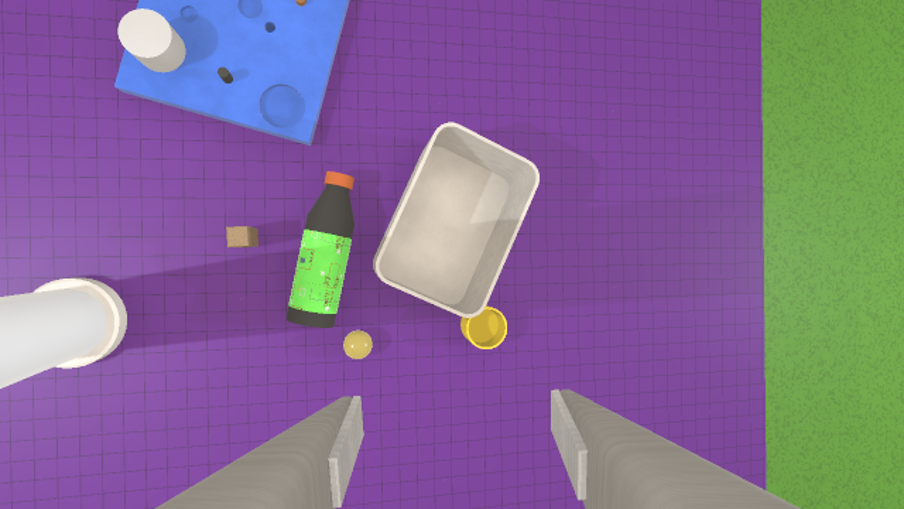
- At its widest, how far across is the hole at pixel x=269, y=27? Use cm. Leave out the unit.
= 1
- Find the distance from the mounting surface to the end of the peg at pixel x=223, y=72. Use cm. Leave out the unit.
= 2
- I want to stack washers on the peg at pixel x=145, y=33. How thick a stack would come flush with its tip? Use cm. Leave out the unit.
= 4
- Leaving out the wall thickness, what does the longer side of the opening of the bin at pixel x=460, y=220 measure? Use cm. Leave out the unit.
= 17
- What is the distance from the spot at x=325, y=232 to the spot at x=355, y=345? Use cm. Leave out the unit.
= 13
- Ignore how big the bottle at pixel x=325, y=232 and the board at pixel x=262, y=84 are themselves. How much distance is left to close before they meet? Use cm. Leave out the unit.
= 4
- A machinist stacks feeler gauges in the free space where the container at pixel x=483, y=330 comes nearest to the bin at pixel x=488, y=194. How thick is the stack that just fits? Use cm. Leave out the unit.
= 1
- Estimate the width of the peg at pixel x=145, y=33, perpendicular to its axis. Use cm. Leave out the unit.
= 5
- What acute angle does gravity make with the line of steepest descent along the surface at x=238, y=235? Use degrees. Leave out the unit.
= 90
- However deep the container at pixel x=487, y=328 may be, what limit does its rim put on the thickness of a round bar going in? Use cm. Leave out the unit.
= 4
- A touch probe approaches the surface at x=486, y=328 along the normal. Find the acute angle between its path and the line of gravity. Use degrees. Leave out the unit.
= 1
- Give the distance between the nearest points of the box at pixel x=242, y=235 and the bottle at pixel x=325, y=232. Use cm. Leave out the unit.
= 5
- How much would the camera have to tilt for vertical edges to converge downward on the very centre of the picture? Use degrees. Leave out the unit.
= 11
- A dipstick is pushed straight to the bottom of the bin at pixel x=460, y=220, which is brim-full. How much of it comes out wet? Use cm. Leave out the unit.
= 9
